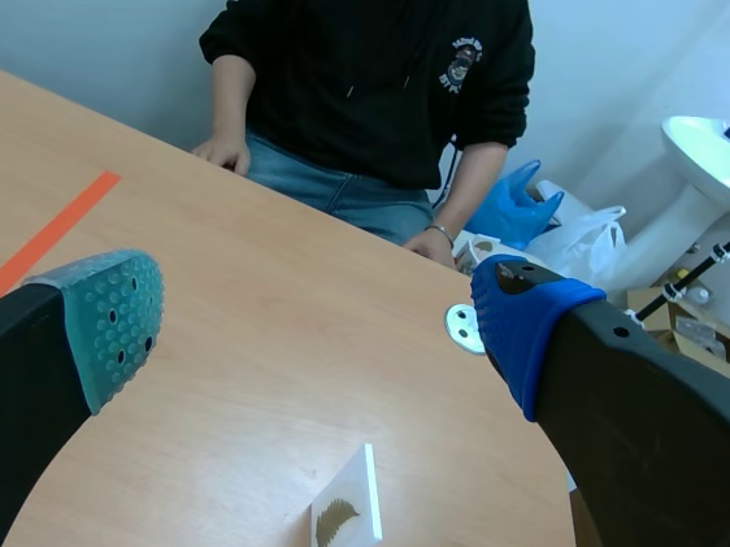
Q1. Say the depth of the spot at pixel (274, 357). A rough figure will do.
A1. Approx. 50 centimeters

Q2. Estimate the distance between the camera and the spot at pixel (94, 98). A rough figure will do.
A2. Approx. 105 centimeters

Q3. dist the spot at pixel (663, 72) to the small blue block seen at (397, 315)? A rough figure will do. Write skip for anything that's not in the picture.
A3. skip

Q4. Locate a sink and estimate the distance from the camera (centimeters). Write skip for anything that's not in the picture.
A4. (721, 165), 170 centimeters

